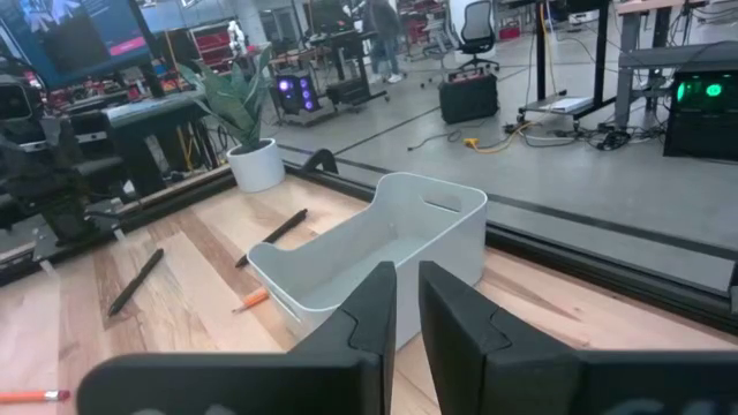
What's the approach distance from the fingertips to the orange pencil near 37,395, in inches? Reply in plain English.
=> 6.4 inches along the approach axis.
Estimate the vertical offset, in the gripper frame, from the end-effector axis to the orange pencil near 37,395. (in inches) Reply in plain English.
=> Target offset 8.8 inches down.
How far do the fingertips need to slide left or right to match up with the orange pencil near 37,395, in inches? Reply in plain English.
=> Roughly 12.4 inches to the left for the orange pencil near 37,395.
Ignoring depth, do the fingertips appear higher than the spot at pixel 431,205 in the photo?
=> No.
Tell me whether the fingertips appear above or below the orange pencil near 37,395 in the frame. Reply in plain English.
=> In the frame, the fingertips are above the orange pencil near 37,395.
